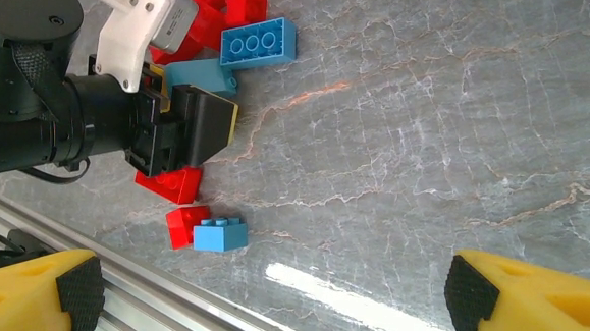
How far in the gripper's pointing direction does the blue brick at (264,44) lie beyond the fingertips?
0.251 m
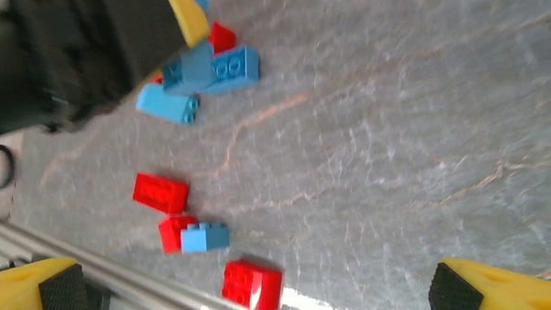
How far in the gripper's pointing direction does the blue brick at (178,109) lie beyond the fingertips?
0.286 m
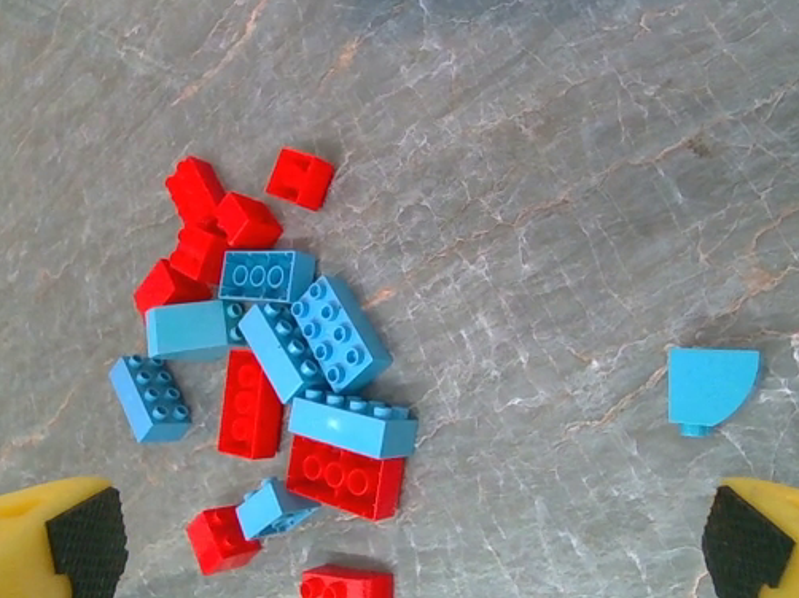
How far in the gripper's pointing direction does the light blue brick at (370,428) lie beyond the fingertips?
0.178 m
